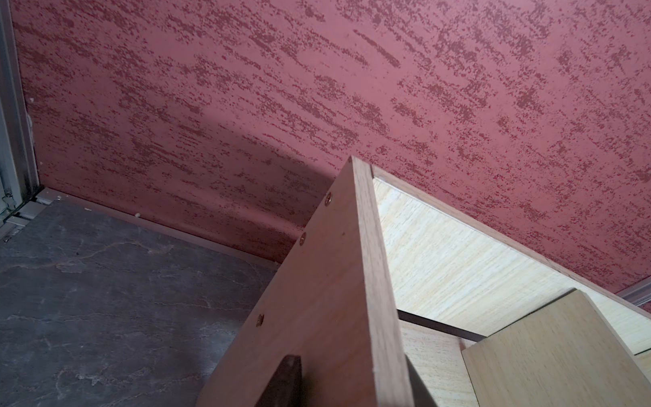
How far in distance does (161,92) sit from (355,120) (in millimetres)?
245

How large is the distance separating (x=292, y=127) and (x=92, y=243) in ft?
1.042

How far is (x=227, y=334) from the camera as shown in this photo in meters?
0.401

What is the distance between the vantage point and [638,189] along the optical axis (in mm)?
429

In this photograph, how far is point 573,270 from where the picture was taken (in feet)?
1.890

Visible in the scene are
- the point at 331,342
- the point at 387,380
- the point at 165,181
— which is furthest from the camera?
the point at 165,181

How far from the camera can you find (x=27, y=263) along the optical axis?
1.163ft

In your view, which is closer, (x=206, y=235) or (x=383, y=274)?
(x=383, y=274)

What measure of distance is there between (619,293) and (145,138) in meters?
1.074

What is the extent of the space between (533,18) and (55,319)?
0.626 meters

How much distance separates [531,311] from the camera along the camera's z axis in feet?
0.692

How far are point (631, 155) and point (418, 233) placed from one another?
0.494m

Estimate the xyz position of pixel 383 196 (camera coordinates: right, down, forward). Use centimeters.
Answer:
(3.1, -0.3, 14.0)

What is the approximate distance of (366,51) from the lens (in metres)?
0.318

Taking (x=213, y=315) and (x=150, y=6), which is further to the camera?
(x=213, y=315)

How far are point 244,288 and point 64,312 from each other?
211 mm

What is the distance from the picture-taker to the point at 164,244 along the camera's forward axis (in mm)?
449

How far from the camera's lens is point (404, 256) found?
0.539ft

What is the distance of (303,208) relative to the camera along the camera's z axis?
0.468 m

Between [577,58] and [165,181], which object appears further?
[165,181]

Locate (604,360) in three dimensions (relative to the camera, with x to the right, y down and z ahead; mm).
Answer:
(184, 97, 161)

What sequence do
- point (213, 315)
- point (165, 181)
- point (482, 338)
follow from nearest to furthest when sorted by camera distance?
point (482, 338), point (213, 315), point (165, 181)

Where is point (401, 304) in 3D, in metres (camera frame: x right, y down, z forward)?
(0.057, 0.070, 0.194)
